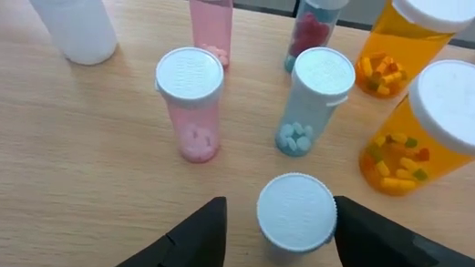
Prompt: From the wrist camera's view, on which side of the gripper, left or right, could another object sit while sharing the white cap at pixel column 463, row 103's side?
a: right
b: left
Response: a: right

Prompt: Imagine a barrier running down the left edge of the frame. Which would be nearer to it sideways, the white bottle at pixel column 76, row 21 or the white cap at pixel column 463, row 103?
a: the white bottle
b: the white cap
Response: a: the white bottle

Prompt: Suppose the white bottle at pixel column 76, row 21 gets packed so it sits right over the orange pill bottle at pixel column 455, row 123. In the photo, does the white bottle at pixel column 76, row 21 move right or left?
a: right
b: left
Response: a: right

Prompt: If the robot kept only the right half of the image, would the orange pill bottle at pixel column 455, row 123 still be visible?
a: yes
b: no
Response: a: yes

